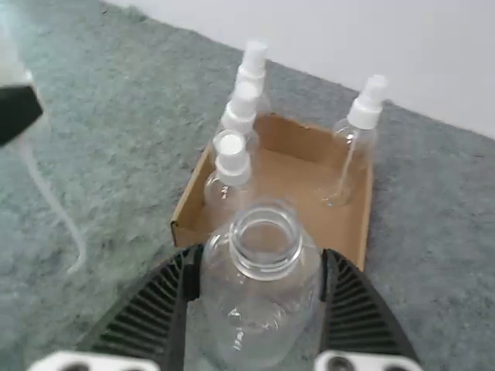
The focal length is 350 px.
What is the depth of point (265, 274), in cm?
11.5
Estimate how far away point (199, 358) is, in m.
0.263
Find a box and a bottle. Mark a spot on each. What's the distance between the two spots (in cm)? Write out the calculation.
Box: at (296, 154), depth ≈ 37.8 cm
Bottle: at (261, 277), depth ≈ 11.5 cm
Difference across the image ≈ 7.8 cm
Depth difference = 37.8 - 11.5 = 26.3 cm
Distance = √(difference across the image² + depth difference²) = √(7.8² + 26.3²) = 27.4 cm
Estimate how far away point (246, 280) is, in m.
0.117
